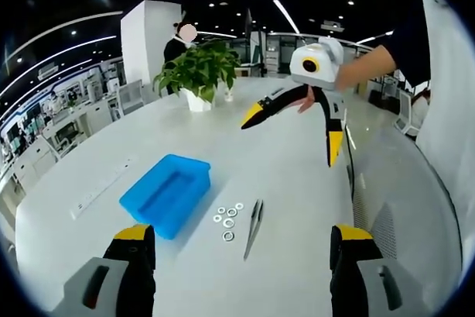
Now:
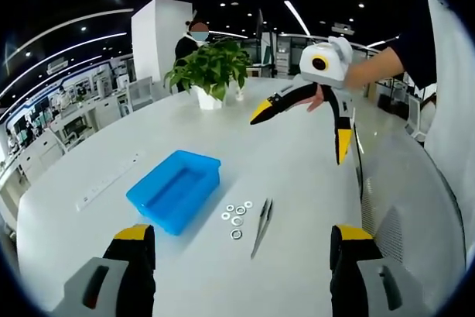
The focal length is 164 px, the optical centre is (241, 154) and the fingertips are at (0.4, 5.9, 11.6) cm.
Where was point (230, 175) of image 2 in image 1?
[221, 177]
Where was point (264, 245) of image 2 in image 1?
[257, 246]
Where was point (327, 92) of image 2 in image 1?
[318, 93]
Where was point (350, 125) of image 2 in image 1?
[342, 127]
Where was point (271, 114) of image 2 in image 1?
[263, 118]
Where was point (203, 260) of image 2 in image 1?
[198, 263]
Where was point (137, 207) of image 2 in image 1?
[130, 212]
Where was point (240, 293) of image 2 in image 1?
[236, 294]
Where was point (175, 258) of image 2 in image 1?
[170, 261]
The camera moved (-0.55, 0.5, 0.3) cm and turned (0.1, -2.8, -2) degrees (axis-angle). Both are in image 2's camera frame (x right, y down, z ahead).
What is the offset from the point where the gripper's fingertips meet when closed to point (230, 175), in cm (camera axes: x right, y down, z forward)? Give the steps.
Same point in image 1: (221, 177)
Lens distortion: small
With the camera's turn undone = (221, 177) rotated by (-0.1, 2.8, 2) degrees = (228, 177)
Parallax in x = 228 - 230 = -2 px, too small to triangulate
Estimated depth ~ 36.2 cm
Right of the camera = (x - centre x) * depth / focal length = (230 - 241) * 36.2 / 164 = -2.4 cm
Down from the camera = (y - centre y) * depth / focal length = (175 - 154) * 36.2 / 164 = 4.6 cm
Offset = (right, down, depth) - fingertips = (-2.4, 4.6, 36.2) - (0.4, 5.9, 11.6) = (-2.8, -1.3, 24.6) cm
Between the fingers? no
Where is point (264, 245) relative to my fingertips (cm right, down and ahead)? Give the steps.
Same point in image 1: (257, 246)
Lens distortion: too large to triangulate
Estimated depth ~ 22.1 cm
Right of the camera ~ 3.6 cm
Down from the camera ~ 13.9 cm
Offset = (right, down, depth) - fingertips = (3.6, 13.9, 22.1) - (0.4, 5.9, 11.6) = (3.2, 8.0, 10.5) cm
Between the fingers? no
